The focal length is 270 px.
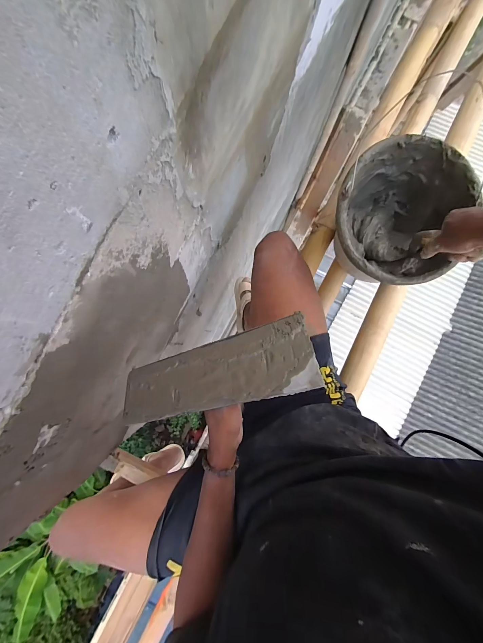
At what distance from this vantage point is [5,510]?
30.6 centimetres

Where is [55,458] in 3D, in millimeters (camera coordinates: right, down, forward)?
(-264, 195, 382)

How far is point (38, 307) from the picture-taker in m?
0.219

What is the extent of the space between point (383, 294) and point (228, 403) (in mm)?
508

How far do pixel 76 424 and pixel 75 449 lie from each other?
73mm

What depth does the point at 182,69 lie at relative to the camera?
25.3 centimetres

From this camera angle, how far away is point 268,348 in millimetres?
384

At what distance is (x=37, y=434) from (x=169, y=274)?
11.26 inches

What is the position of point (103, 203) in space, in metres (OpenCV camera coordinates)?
(-0.121, -0.103, 0.235)

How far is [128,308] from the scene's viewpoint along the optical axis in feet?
1.250

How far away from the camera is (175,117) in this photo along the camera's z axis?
0.275 meters

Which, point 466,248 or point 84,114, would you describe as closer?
point 84,114

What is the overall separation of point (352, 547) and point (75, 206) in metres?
0.327

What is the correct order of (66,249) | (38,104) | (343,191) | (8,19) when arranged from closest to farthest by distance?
(8,19) → (38,104) → (66,249) → (343,191)

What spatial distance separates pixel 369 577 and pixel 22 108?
343mm

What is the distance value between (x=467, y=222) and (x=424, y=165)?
0.269 m

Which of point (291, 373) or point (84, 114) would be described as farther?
point (291, 373)

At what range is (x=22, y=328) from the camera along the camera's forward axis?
21.5 cm

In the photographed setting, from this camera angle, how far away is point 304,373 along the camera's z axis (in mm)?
350

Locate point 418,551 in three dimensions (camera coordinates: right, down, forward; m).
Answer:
(0.110, 0.144, 0.168)

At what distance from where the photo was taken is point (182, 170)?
34.2 centimetres

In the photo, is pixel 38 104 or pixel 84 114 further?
pixel 84 114

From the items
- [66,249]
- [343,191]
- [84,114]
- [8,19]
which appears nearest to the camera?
[8,19]
